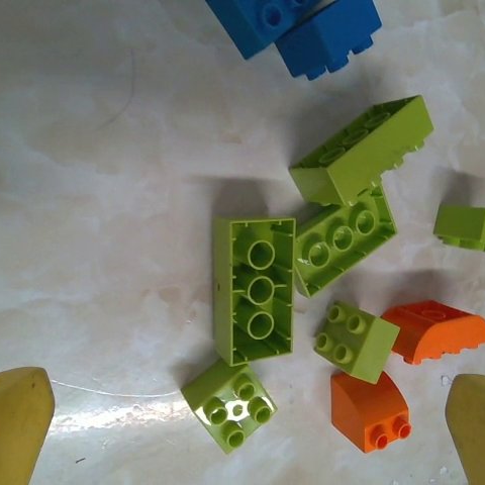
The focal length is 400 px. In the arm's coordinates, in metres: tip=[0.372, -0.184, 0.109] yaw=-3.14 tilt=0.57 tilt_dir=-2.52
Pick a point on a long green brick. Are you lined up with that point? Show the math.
Long green brick: at (255, 289)
Spot straight below the gripper: (151, 297)
Error right in the image ≈ 0.043 m
Error up in the image ≈ 0.003 m
Image right, in the arm's axes = (cos(yaw), sin(yaw)) = (cos(-3.14), sin(-3.14)) = (-1.000, -0.002)
Image up, in the arm's axes = (-sin(yaw), cos(yaw)) = (0.002, -1.000)
Move = error right * image right + error up * image up = 0.043 * (-1.000, -0.002) + 0.003 * (0.002, -1.000) = (-0.043, -0.003) m
New position = tip + move = (0.372, -0.184) + (-0.043, -0.003) = (0.329, -0.187) m
Length of the move = sqrt((-0.043)^2 + (-0.003)^2) = 0.043 m
Lined up (within 0.02 m)? 0.043 >= 0.02, so no
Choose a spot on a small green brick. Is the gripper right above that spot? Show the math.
Small green brick: at (230, 404)
Spot straight below the gripper: (151, 297)
Error right in the image ≈ 0.030 m
Error up in the image ≈ -0.049 m
Image right, in the arm's axes = (cos(yaw), sin(yaw)) = (cos(-3.14), sin(-3.14)) = (-1.000, -0.002)
Image up, in the arm's axes = (-sin(yaw), cos(yaw)) = (0.002, -1.000)
Move = error right * image right + error up * image up = 0.030 * (-1.000, -0.002) + (-0.049) * (0.002, -1.000) = (-0.030, 0.049) m
New position = tip + move = (0.372, -0.184) + (-0.030, 0.049) = (0.342, -0.135) m
Length of the move = sqrt((-0.030)^2 + 0.049^2) = 0.057 m
Lined up (within 0.02 m)? 0.057 >= 0.02, so no
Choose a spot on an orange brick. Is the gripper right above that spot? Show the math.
Orange brick: at (369, 410)
Spot straight below the gripper: (151, 297)
Error right in the image ≈ 0.108 m
Error up in the image ≈ -0.068 m
Image right, in the arm's axes = (cos(yaw), sin(yaw)) = (cos(-3.14), sin(-3.14)) = (-1.000, -0.002)
Image up, in the arm's axes = (-sin(yaw), cos(yaw)) = (0.002, -1.000)
Move = error right * image right + error up * image up = 0.108 * (-1.000, -0.002) + (-0.068) * (0.002, -1.000) = (-0.108, 0.068) m
New position = tip + move = (0.372, -0.184) + (-0.108, 0.068) = (0.264, -0.116) m
Length of the move = sqrt((-0.108)^2 + 0.068^2) = 0.128 m
Lined up (within 0.02 m)? 0.128 >= 0.02, so no
